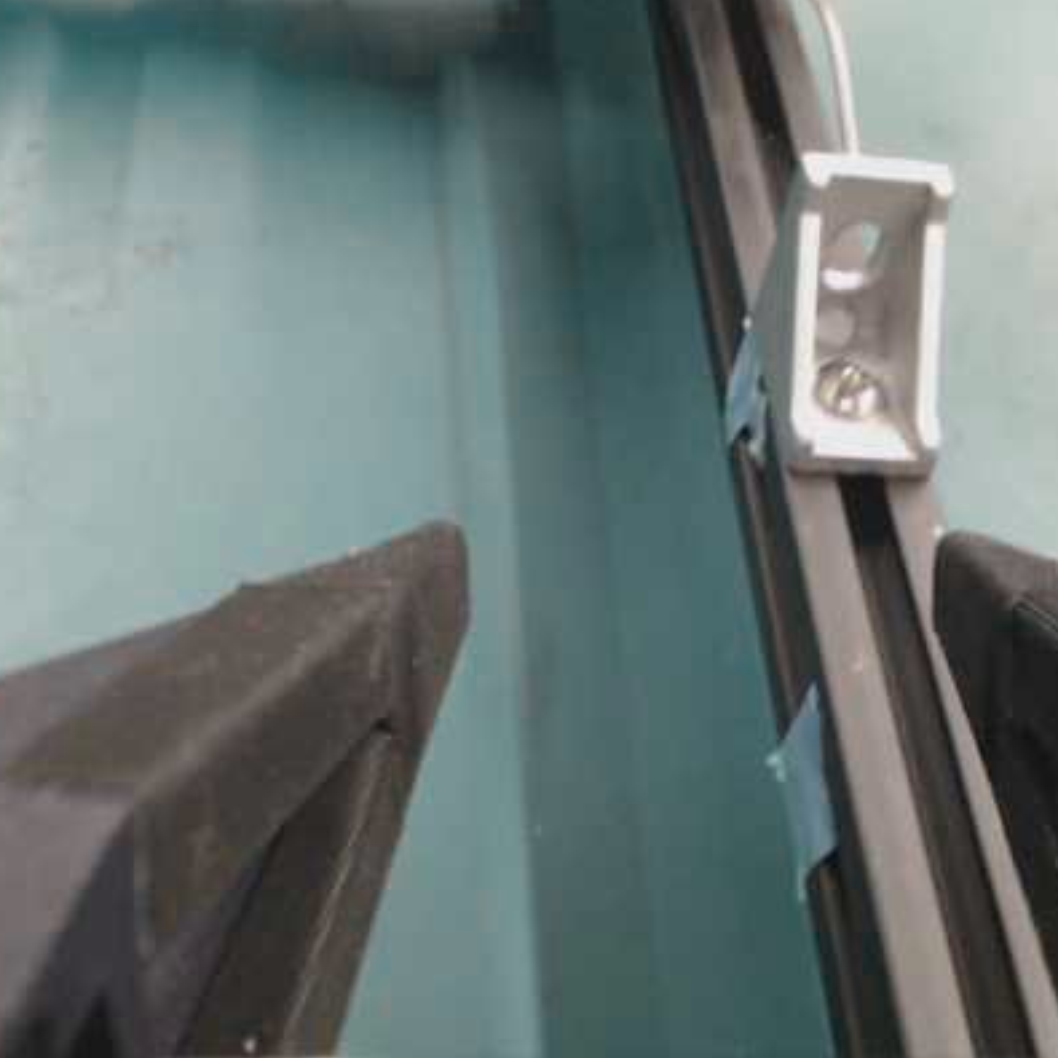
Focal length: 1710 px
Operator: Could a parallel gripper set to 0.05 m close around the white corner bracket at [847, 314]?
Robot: Yes.
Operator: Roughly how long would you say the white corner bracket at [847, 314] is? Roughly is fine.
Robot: About 4 cm.
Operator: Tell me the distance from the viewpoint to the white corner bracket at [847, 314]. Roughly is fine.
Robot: About 22 cm.
